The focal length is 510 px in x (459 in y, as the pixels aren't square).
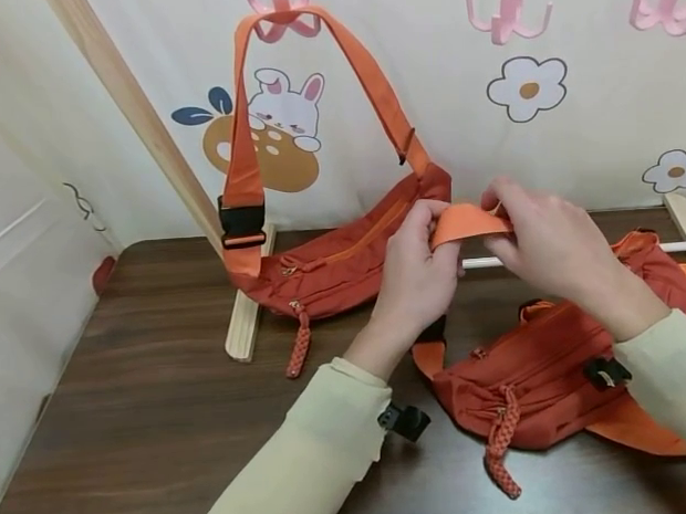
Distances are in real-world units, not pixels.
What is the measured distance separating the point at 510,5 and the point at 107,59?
312 millimetres

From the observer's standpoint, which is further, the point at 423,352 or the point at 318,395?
the point at 423,352

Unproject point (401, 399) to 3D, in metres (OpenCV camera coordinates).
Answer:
(0.063, 0.169, 0.557)

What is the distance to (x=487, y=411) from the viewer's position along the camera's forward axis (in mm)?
515

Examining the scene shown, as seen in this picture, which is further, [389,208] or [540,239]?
[389,208]

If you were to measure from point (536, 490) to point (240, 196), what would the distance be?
42.0cm

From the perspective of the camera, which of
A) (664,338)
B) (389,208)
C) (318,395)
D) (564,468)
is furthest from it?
(389,208)

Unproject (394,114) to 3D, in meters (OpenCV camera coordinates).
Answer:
(0.049, -0.155, 0.499)

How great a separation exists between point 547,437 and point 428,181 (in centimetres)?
31.9

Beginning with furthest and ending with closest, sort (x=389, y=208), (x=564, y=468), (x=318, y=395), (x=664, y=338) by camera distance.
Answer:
(x=389, y=208) → (x=564, y=468) → (x=318, y=395) → (x=664, y=338)

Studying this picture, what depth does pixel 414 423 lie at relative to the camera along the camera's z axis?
462 mm

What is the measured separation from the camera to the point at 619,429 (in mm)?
466

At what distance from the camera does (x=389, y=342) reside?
0.43m

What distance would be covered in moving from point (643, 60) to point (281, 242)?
1.795 feet

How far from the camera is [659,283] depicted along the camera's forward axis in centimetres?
50.3

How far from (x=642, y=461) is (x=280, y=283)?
1.450ft

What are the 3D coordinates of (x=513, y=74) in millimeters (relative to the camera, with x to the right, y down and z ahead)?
(170, -206, 492)

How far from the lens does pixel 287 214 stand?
29.00 inches

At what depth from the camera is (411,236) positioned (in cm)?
44.5

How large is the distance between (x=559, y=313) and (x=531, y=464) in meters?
0.17

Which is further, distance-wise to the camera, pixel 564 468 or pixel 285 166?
pixel 285 166

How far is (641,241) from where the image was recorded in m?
0.53

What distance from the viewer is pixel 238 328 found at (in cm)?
65.5
